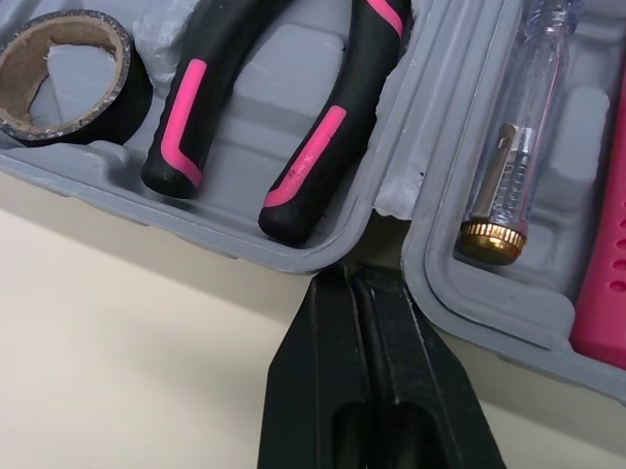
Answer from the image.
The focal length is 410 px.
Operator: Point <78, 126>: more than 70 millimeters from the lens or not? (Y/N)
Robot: Y
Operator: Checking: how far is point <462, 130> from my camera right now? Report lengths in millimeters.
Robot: 81 millimeters
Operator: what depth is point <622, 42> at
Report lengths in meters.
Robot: 0.102 meters
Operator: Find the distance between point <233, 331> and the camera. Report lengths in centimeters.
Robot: 10.0 centimeters
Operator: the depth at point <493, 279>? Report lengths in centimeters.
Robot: 7.4 centimeters
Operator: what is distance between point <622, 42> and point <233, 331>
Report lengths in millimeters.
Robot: 123 millimeters
